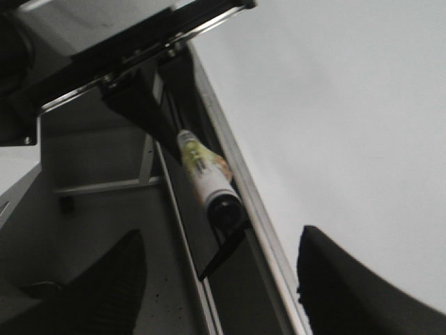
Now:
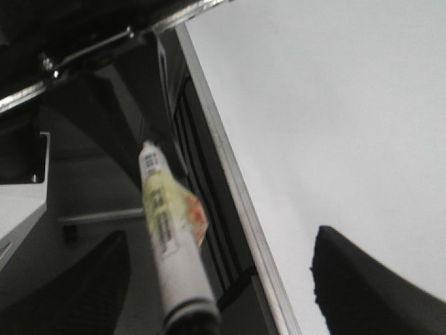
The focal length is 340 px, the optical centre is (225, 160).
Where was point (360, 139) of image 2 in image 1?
[349, 90]
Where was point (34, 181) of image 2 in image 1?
[27, 143]
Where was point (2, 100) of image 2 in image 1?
moved
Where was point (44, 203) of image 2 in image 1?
[38, 164]
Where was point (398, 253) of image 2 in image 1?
[383, 196]
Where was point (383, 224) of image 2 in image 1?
[370, 170]
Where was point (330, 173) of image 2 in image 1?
[319, 124]
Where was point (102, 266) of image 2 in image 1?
on the gripper
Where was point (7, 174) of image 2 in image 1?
[0, 135]
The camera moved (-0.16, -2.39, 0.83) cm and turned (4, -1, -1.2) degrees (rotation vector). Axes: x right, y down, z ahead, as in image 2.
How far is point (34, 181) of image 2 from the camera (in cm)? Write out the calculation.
Same point in image 1: (27, 143)
Lens distortion: small
Corrected for the turn = (27, 143) rotated by (-4, 1, 1.2) degrees = (35, 163)
Shift in y = 163 - 181 = -18 px
Pixels from centre = 163 - 160 = 3 px
Depth = (focal length * move down - pixels from centre * move ahead) / shift = (340 * (-2.39) - 3 * 0.83) / (-18) = (-812.6 - 2.49) / (-18) = -815.09 / (-18) = 45.3 cm
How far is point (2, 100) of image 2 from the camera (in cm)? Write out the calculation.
Same point in image 1: it moved, so can't triangulate
Depth by eye ~ 17.0 cm
